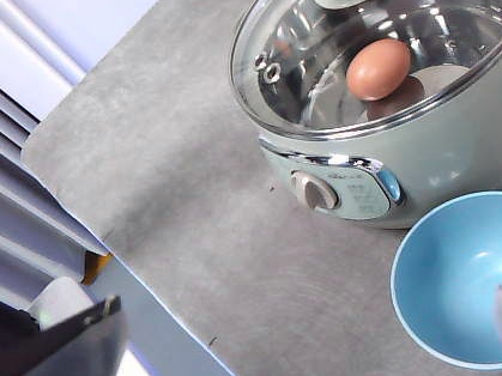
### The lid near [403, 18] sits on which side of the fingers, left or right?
right

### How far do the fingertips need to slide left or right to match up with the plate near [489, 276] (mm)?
122 mm to the right

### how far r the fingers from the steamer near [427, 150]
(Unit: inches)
9.1 in

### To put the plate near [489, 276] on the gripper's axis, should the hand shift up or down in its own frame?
down

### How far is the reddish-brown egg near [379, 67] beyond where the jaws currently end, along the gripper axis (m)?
0.333 m

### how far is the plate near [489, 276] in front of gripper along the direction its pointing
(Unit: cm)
22.2 cm

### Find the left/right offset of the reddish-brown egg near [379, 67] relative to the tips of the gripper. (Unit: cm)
5.2 cm to the right

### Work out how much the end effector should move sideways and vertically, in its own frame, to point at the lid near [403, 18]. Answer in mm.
78 mm to the right, 54 mm up

